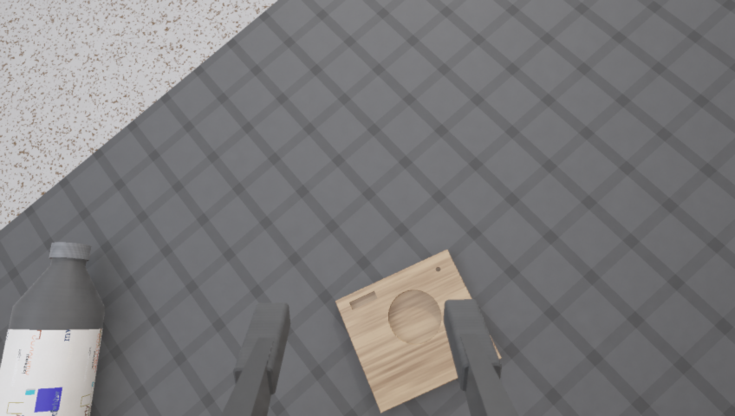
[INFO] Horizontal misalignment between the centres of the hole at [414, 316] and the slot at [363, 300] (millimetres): 45 mm
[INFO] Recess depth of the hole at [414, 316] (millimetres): 8 mm
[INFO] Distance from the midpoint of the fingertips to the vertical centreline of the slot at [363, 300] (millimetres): 38 mm
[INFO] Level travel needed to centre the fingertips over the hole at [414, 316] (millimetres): 7 mm
